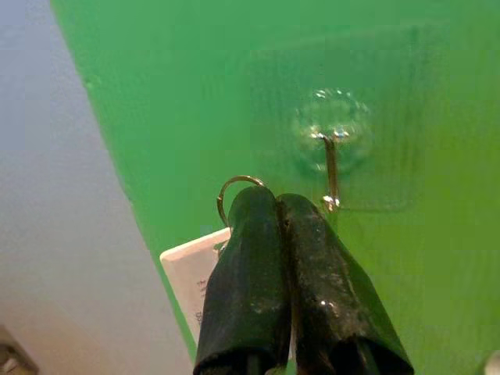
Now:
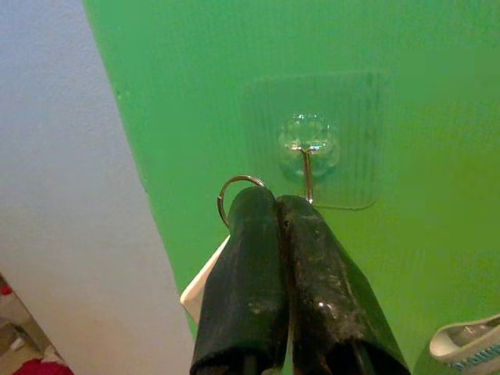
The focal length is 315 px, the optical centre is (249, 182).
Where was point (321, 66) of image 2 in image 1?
[348, 25]
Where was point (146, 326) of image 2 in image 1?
[137, 350]
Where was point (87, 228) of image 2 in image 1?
[63, 244]
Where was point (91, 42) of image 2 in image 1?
[52, 18]
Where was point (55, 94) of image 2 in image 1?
[15, 88]
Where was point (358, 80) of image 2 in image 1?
[399, 40]
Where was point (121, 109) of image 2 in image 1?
[93, 100]
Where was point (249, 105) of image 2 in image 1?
[253, 83]
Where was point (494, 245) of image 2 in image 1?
out of view
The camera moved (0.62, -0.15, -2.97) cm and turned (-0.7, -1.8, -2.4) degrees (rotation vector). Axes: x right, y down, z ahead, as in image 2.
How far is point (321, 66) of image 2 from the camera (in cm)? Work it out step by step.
Match in image 1: (348, 25)
Lens distortion: small
Without the rotation = (348, 25) rotated by (0.7, 1.8, 2.4) degrees = (366, 23)
Parallax in x = 366 - 321 = 45 px
Pixels from centre = 366 - 249 = 117 px
Depth = (focal length * move right - pixels from centre * move ahead) / parallax = (315 * 0.62 - 117 * (-2.97)) / 45 = (195.3 - (-347.49)) / 45 = 542.79 / 45 = 12.1 cm
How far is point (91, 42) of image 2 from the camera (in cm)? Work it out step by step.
Match in image 1: (52, 18)
Lens distortion: small
Without the rotation = (52, 18) rotated by (0.7, 1.8, 2.4) degrees = (71, 8)
Parallax in y = 8 - 42 = -34 px
Pixels from centre = 8 - 182 = -174 px
Depth = (focal length * move down - pixels from centre * move ahead) / parallax = (315 * (-0.15) - (-174) * (-2.97)) / (-34) = (-47.25 - 516.78) / (-34) = -564.03 / (-34) = 16.6 cm
